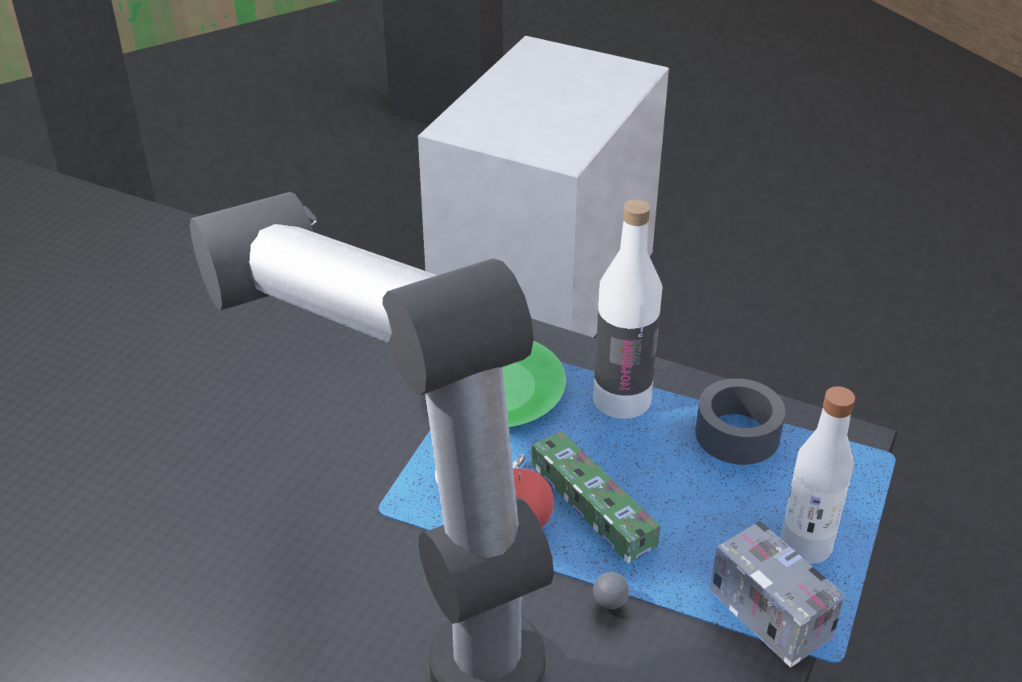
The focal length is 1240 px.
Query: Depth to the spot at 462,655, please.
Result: ~1.25 m.
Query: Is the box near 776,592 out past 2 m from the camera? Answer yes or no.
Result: No.
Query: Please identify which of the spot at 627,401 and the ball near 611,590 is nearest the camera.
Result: The ball near 611,590.
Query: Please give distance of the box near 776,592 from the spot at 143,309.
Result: ~0.99 m.
